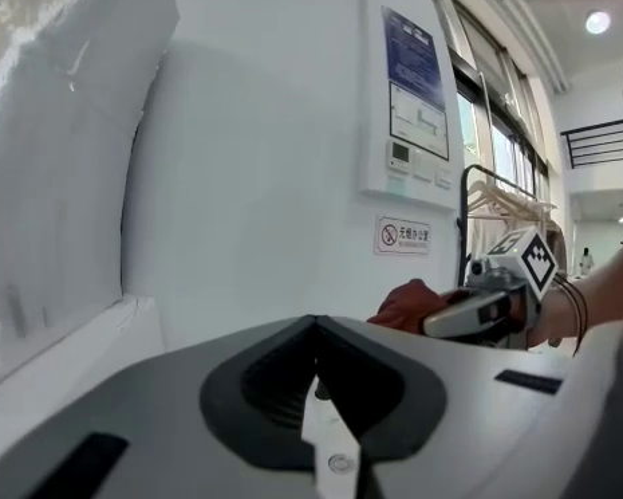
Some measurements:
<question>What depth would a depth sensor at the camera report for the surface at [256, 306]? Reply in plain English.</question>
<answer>Somewhere near 49.1 cm.</answer>
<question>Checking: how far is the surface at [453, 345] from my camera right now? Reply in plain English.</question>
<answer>Roughly 7.3 cm.</answer>
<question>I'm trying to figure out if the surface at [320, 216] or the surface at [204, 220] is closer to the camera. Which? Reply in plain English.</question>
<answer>Looks like the surface at [204, 220].</answer>
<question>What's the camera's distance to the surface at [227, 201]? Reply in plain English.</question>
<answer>It's about 43.4 cm away.</answer>
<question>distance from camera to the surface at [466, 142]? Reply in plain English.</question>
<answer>Roughly 119.9 cm.</answer>
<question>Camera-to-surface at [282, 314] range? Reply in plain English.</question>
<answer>51.9 cm, roughly.</answer>
